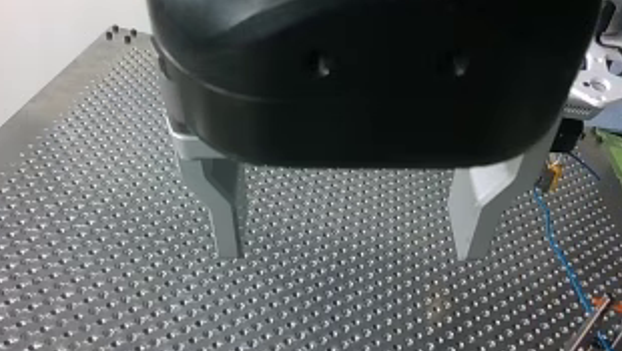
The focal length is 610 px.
Check whether the spot at pixel column 568, row 163 lies at a greater depth than the spot at pixel column 386, row 181.

Yep.

Depth-wise, which is further back, the spot at pixel column 344, row 273 or the spot at pixel column 73, row 3? Use a full sentence.

Between the spot at pixel column 344, row 273 and the spot at pixel column 73, row 3, the greater distance from the camera belongs to the spot at pixel column 73, row 3.

How far is the spot at pixel column 344, row 273 from the spot at pixel column 598, row 275? Use a full sentence.

distance from the spot at pixel column 344, row 273 to the spot at pixel column 598, row 275 is roughly 30.3 cm

How much distance separates the camera from the spot at pixel column 598, row 275? Use a full sentence.

Measured from the camera, the spot at pixel column 598, row 275 is 69.3 cm away.

I want to know how far the spot at pixel column 546, row 283 is from the camera. Use a full sentence.

In camera coordinates, the spot at pixel column 546, row 283 has a depth of 66.5 cm.

Give me the range from the camera to the spot at pixel column 101, row 331. Use a full sentence.

The z-distance from the camera to the spot at pixel column 101, row 331 is 50.7 cm.

